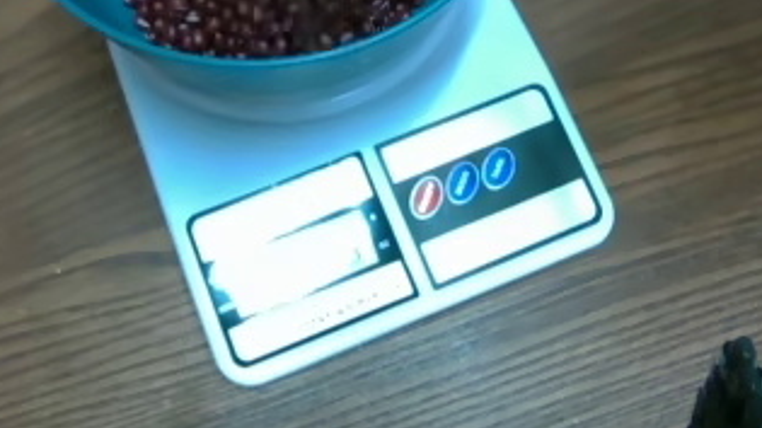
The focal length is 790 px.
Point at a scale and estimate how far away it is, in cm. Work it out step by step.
Pixel: (366, 204)
Opposite edges: (168, 222), (554, 87)
Apparent size = √((554 − 168)² + (222 − 87)²) = 409 px
True size ≈ 15.0 cm
Distance from the camera = focal length × true size / apparent size = 790 × 15.0 / 409 = 29.0 cm
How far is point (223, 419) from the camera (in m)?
0.276
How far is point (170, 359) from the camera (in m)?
0.284
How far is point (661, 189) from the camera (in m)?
0.302
